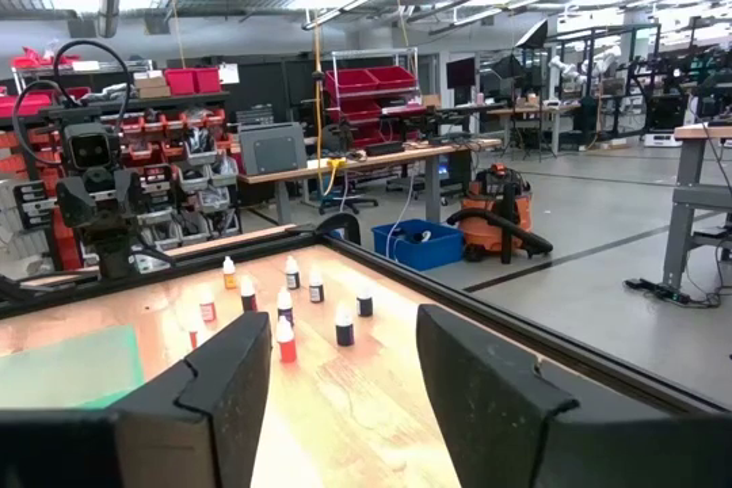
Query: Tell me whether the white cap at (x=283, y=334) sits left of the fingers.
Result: yes
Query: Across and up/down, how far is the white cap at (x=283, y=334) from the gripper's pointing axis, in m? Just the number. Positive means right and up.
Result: -0.03, -0.19
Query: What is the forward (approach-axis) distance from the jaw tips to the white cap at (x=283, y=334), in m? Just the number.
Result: 0.30
